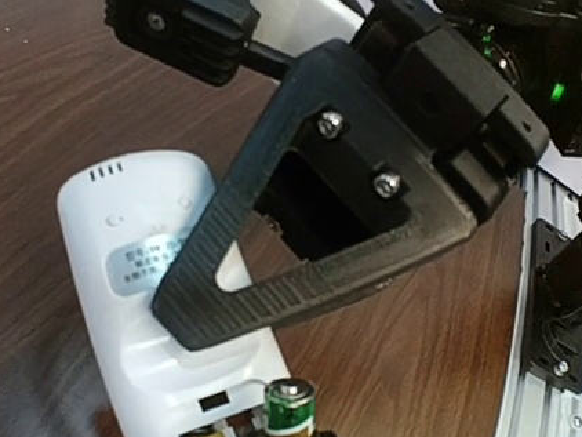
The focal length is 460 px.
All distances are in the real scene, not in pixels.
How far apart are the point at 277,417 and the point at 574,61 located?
183 millimetres

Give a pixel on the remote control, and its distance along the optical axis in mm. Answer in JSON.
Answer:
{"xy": [141, 266], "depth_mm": 104}

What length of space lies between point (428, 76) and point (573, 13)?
88 millimetres

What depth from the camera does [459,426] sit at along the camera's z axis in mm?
276

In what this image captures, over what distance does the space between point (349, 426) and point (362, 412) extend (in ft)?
0.04

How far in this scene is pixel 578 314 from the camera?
35.0 centimetres

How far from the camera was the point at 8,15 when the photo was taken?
421 mm

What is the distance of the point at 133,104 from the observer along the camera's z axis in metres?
0.38

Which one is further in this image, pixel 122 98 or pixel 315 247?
pixel 122 98

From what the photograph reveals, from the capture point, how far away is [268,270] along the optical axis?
31.3cm

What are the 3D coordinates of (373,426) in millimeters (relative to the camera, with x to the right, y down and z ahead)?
(50, 126, 260)

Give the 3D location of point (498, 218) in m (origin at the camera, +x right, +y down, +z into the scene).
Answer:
(0.212, 0.001, 0.444)

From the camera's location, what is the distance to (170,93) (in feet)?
1.34

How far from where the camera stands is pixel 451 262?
377 millimetres

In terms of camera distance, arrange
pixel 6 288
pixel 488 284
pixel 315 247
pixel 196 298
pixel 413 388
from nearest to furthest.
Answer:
pixel 196 298 → pixel 315 247 → pixel 6 288 → pixel 413 388 → pixel 488 284

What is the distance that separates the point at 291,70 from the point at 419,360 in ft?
0.81

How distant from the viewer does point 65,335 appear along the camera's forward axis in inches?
9.33

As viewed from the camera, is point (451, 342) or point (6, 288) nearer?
point (6, 288)
